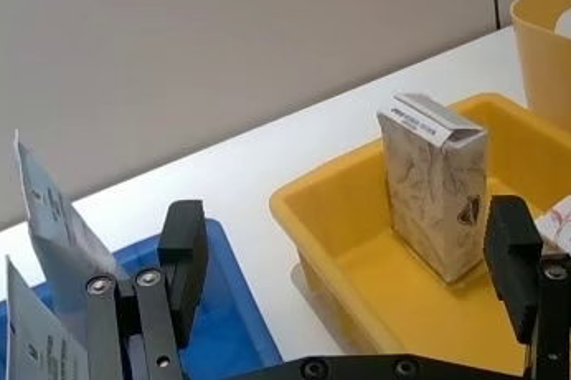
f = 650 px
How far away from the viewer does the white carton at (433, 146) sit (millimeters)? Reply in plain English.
The white carton at (433, 146) sits 365 millimeters from the camera.
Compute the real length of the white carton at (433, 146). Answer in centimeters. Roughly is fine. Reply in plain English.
The longest measurement of the white carton at (433, 146) is around 11 centimeters.
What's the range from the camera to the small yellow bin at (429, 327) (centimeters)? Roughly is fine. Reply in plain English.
From the lens, the small yellow bin at (429, 327) is about 39 centimeters away.
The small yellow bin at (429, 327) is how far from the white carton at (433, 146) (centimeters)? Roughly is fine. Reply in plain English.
The real-world distance between the white carton at (433, 146) and the small yellow bin at (429, 327) is approximately 11 centimeters.
